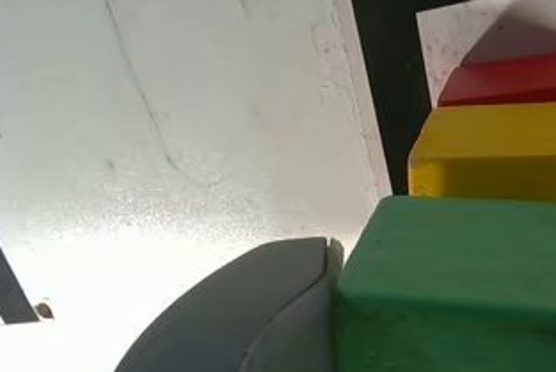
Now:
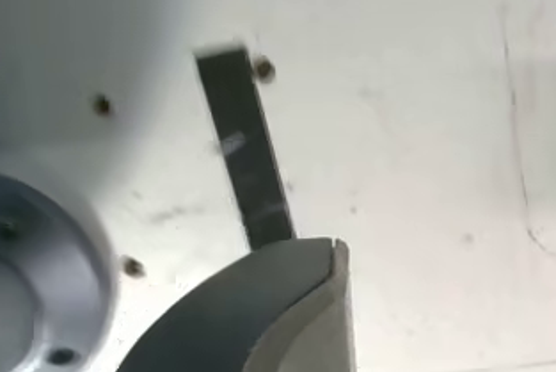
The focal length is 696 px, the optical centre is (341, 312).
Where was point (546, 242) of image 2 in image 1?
[190, 172]
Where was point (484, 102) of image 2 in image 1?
[82, 11]
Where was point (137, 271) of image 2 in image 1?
out of view
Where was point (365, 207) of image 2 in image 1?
[6, 131]
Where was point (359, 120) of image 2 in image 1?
out of view
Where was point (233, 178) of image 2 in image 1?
out of view
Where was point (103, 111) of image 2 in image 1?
out of view
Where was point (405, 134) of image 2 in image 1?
[18, 49]
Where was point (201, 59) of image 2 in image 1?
out of view
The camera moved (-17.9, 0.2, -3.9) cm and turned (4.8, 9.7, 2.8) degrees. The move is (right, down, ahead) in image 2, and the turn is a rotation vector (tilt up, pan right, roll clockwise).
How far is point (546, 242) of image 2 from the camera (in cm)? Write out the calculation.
Same point in image 1: (190, 172)
Lens distortion: small
Without the rotation = (190, 172) rotated by (-4.8, -9.7, -2.8) degrees = (58, 237)
Parallax in x = 58 - 546 = -488 px
Pixels from centre = 58 - 341 = -283 px
Depth = (focal length × move right - pixels from centre × move ahead) / parallax = (696 × (-17.9) - (-283) × (-3.9)) / (-488) = (-12458.4 - 1103.7) / (-488) = -13562.1 / (-488) = 27.8 cm
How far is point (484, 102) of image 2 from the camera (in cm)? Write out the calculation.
Same point in image 1: (82, 11)
Lens distortion: small
Without the rotation = (82, 11) rotated by (-4.8, -9.7, -2.8) degrees = (-65, 73)
Parallax in x = -65 - 484 = -549 px
Pixels from centre = -65 - 341 = -406 px
Depth = (focal length × move right - pixels from centre × move ahead) / parallax = (696 × (-17.9) - (-406) × (-3.9)) / (-549) = (-12458.4 - 1583.4) / (-549) = -14041.8 / (-549) = 25.6 cm
